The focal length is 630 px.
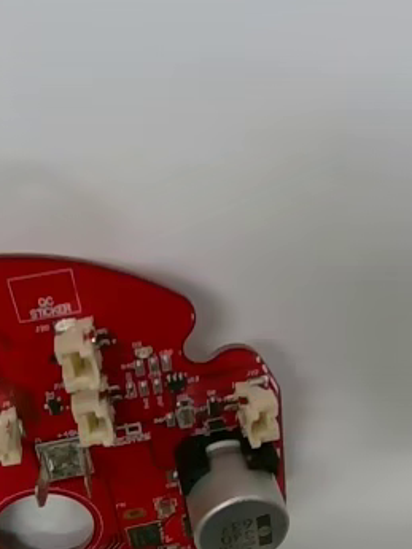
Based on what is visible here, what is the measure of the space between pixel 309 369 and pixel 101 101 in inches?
2.39

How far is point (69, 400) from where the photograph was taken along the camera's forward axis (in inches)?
3.90

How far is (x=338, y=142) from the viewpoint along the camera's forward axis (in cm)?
10.9

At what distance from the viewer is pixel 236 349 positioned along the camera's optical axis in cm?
10.2

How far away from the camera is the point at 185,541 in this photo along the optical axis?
117 millimetres

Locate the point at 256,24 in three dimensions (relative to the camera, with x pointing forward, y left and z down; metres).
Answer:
(0.102, -0.008, -0.039)

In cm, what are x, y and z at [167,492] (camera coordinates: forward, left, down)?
(11.1, 0.7, 4.0)

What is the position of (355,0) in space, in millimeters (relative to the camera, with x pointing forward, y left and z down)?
(104, -24, -43)

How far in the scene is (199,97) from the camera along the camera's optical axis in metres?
0.103

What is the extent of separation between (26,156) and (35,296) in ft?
0.080

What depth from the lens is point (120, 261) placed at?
0.107 metres

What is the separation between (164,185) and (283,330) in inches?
1.35

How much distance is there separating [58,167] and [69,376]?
34mm

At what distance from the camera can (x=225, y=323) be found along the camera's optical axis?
11.3 cm

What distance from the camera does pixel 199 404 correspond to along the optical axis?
0.339 feet

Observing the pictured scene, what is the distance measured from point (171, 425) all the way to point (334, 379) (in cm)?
3.5

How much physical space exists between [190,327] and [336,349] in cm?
3.5

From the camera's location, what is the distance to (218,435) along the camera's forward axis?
104 mm
